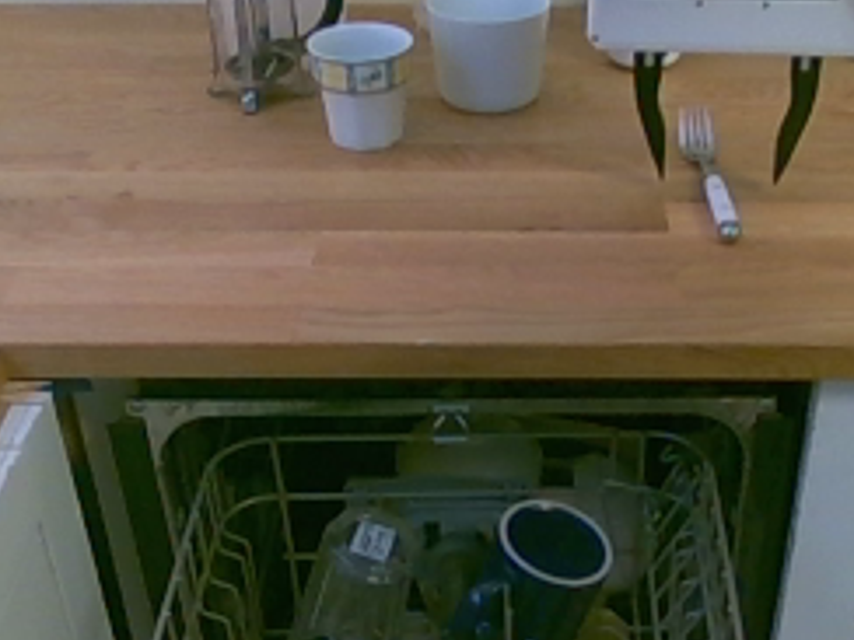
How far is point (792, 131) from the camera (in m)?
1.001
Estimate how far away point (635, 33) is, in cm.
97.1
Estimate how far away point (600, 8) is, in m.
0.965
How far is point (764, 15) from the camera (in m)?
0.949
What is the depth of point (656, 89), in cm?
100.0
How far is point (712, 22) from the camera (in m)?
0.958
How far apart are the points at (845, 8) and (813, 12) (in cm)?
2.1
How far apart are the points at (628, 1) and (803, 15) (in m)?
0.119
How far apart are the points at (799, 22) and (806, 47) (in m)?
0.018
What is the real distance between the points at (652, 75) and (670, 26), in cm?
4.0
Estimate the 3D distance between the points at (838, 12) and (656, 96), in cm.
13.8
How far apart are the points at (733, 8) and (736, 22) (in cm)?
1.0
